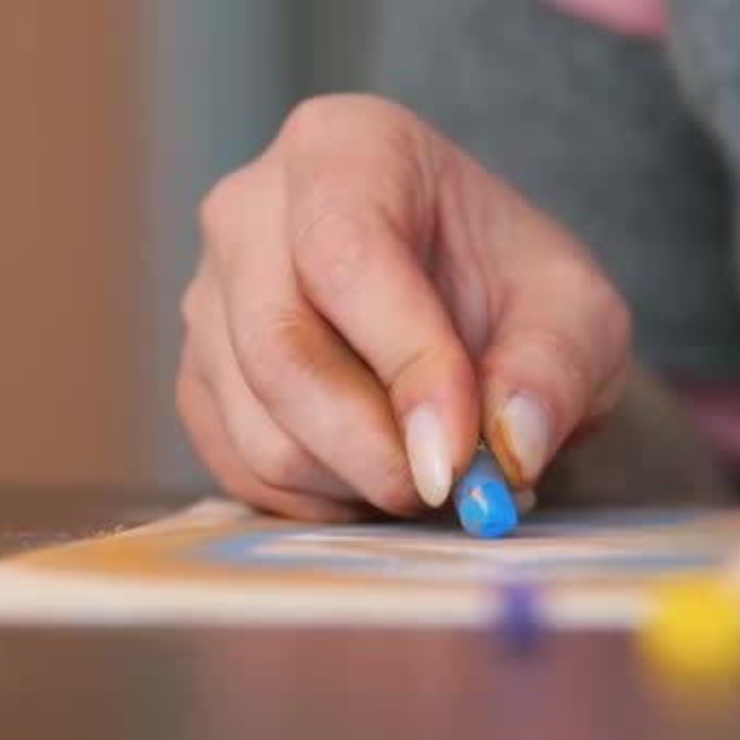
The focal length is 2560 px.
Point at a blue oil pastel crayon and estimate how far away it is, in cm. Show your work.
Pixel: (485, 498)
Endpoints: (479, 444), (492, 537)
Size in the image = √((492 - 479)² + (537 - 444)²) = 94 px
True size ≈ 1.8 cm
Depth = focal length × true size / size in the image = 2560 × 1.8 / 94 = 49.0 cm
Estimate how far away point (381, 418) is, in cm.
51.7
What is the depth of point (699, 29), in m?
0.71
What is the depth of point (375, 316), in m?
0.52
